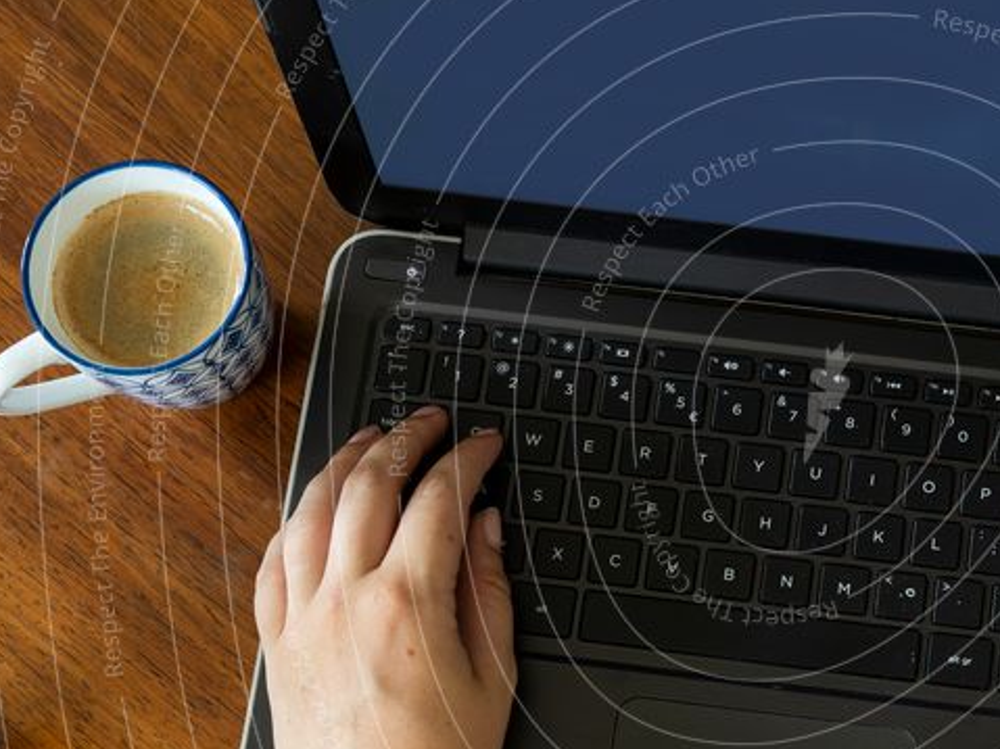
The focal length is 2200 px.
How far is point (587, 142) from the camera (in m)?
0.690
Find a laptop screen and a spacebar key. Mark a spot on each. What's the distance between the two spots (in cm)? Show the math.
Laptop screen: pixel (836, 92), depth ≈ 66.2 cm
Spacebar key: pixel (748, 639), depth ≈ 70.6 cm
Gap across the image ≈ 17.0 cm
Depth gap = 70.6 − 66.2 = 4.4 cm
Distance = √(gap across the image² + depth gap²) = √(17.0² + 4.4²) = 17.6 cm
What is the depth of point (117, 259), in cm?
68.2
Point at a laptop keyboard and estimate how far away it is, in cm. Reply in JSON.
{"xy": [850, 518], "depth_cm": 70.8}
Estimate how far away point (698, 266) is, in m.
0.718
